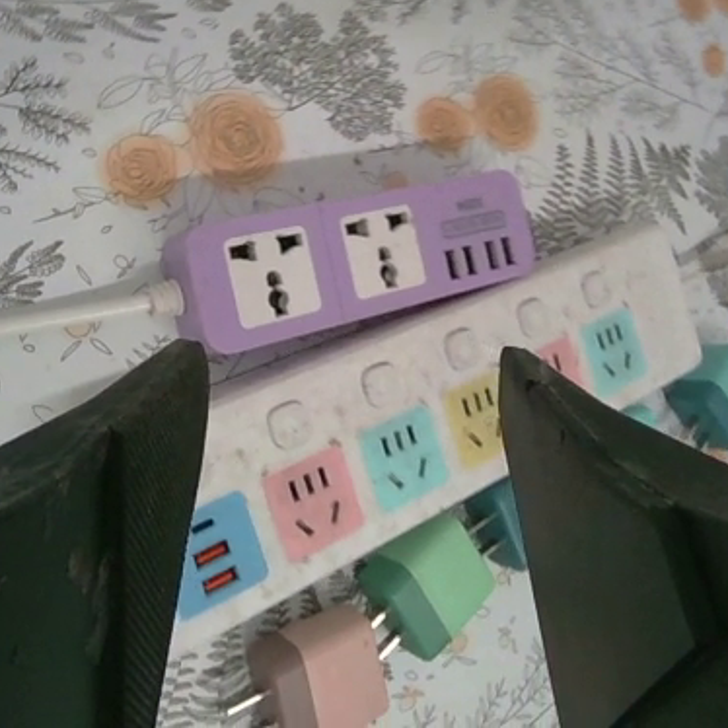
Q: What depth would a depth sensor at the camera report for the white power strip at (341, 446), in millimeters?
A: 293
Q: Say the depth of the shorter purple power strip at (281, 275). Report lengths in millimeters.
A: 289
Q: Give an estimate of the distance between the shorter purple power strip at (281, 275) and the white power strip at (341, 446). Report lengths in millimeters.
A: 70
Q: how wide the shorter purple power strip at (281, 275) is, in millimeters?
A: 48
